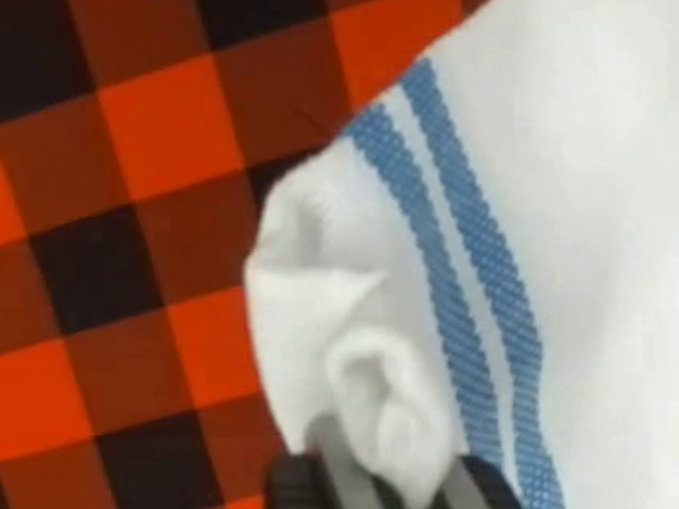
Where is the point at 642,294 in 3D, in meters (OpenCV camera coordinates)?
(0.046, 0.007, 0.193)

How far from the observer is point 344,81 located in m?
0.407

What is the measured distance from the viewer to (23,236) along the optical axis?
16.34 inches

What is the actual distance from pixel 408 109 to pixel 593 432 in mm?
58

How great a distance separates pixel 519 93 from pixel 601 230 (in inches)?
0.97

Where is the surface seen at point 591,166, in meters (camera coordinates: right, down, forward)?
(0.038, -0.013, 0.192)

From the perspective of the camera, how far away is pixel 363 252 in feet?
0.604

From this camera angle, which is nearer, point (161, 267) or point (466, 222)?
point (466, 222)

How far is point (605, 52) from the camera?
0.631 ft

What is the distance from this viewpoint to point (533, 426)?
18.9 centimetres

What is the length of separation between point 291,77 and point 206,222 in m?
0.057

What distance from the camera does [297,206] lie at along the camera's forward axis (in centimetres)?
18.3

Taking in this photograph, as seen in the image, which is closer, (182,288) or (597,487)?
(597,487)

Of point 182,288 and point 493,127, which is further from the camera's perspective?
point 182,288

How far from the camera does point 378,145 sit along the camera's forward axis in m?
0.186

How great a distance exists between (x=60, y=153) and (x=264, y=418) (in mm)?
122

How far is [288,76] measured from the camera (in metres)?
0.406

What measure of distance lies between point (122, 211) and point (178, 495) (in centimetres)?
11.1

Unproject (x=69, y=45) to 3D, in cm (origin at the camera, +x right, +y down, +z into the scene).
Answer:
(-9.2, -7.1, 40.1)

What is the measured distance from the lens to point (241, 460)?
1.432ft

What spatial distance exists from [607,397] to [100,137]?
258mm
